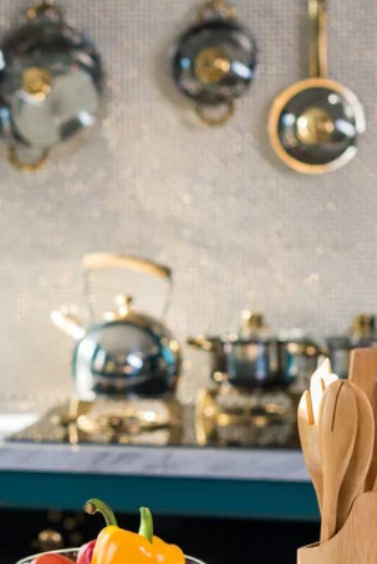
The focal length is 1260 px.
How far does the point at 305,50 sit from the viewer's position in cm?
280

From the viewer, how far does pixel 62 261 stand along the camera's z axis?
292 centimetres

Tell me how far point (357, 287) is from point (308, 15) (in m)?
0.61

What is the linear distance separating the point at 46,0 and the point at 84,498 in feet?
4.00

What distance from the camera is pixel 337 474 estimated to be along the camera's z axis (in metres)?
1.02

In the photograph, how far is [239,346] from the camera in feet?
8.17

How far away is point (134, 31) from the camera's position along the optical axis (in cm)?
287

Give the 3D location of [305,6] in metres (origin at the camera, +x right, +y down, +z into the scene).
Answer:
(0.26, -0.61, 2.79)

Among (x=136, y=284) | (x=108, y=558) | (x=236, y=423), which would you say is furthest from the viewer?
(x=136, y=284)

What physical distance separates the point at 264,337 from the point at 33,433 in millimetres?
561

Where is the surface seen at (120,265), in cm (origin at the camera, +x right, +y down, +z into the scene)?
(-14, -3, 265)

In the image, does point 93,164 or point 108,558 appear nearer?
point 108,558

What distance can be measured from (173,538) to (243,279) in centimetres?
77

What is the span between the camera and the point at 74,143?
2.90 m

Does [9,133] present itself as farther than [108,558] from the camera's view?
Yes

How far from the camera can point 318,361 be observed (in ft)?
8.46

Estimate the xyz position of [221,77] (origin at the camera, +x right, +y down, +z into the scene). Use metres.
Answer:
(0.07, -0.46, 2.81)

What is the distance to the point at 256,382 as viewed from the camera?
2497 mm

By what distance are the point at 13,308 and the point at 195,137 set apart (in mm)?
585

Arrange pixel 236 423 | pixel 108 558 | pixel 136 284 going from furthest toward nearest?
1. pixel 136 284
2. pixel 236 423
3. pixel 108 558

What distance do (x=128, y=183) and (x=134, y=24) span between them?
0.36 m

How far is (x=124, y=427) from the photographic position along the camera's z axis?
95.2 inches
